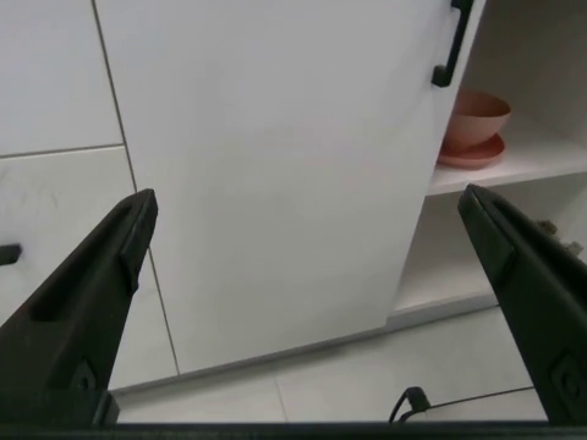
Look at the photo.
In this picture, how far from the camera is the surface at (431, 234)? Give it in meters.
Looks like 0.895 meters.
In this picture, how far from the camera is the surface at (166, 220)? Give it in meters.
Looks like 0.440 meters.
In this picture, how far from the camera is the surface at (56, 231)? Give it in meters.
Looks like 0.411 meters.
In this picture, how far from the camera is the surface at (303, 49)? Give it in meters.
Looks like 0.371 meters.
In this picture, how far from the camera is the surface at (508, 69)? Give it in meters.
Looks like 0.823 meters.
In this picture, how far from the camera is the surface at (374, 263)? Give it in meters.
Looks like 0.600 meters.
